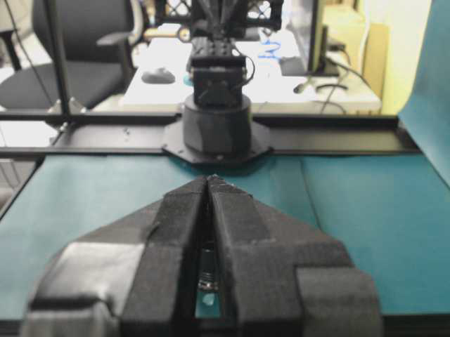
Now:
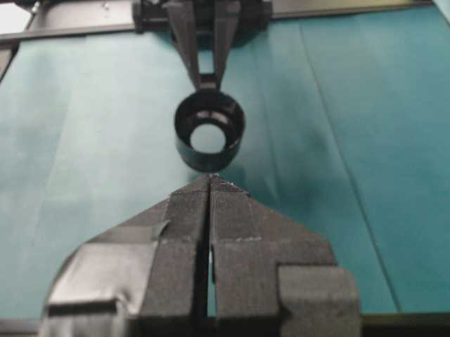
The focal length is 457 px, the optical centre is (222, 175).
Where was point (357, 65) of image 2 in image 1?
[352, 199]
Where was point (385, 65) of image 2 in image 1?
[378, 201]
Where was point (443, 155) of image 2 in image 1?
[433, 288]
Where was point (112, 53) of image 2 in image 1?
[128, 172]
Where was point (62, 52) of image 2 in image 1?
[83, 167]
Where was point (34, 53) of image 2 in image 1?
[58, 167]
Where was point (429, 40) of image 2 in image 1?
[417, 182]
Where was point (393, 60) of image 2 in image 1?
[385, 198]
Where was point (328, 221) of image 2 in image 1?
out of view
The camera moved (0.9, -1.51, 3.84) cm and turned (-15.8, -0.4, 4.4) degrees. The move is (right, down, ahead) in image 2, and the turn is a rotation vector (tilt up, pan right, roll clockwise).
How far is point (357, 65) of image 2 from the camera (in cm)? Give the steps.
Same point in image 1: (352, 199)
Lens distortion: small
Without the rotation = (352, 199) rotated by (15.8, 0.4, -4.4) degrees = (356, 61)
Disparity in y = 61 - 65 = -4 px, too small to triangulate
Depth ~ 63.8 cm
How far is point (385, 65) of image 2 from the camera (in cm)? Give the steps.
Same point in image 1: (378, 201)
Lens distortion: small
Without the rotation = (378, 201) rotated by (15.8, 0.4, -4.4) degrees = (382, 61)
Disparity in y = 61 - 65 = -4 px, too small to triangulate
Depth ~ 63.4 cm
